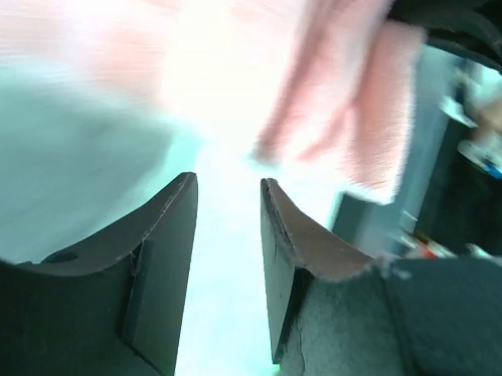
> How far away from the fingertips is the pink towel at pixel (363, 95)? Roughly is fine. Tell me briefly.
Close to 0.15 meters.
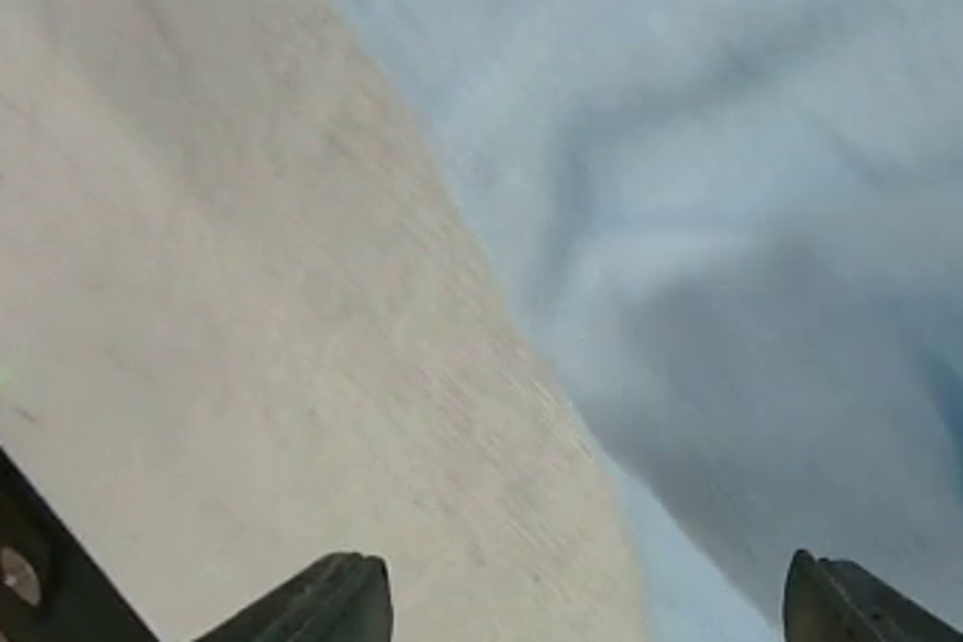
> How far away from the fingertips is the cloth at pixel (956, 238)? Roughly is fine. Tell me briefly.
Close to 0.10 meters.
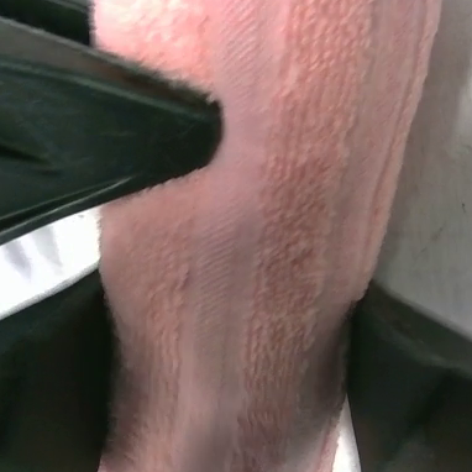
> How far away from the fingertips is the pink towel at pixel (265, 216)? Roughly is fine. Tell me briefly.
Close to 0.06 meters.
